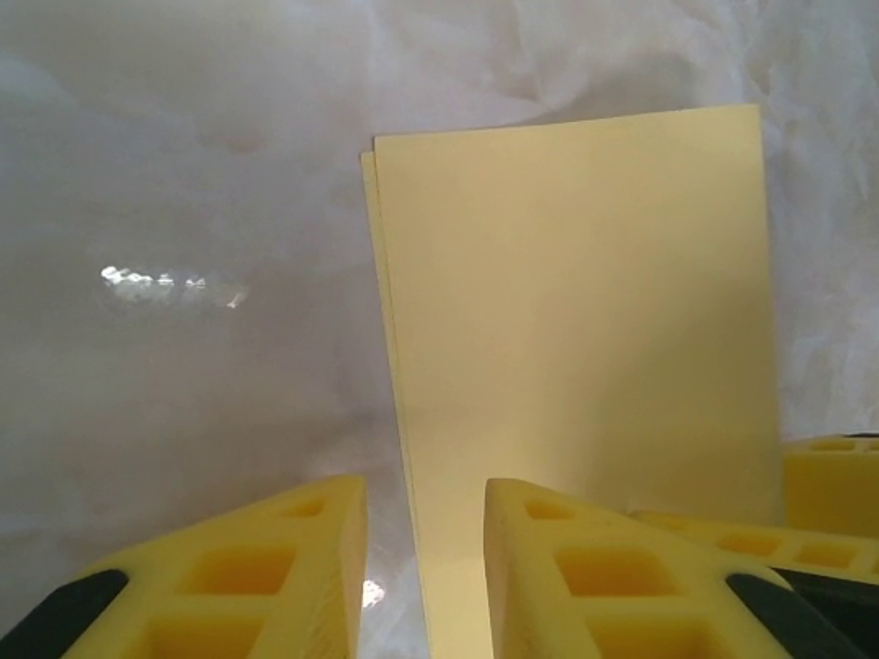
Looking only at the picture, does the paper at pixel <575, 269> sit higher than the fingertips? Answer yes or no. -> yes
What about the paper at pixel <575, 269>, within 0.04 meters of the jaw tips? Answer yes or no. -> no
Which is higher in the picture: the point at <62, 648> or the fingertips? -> the fingertips
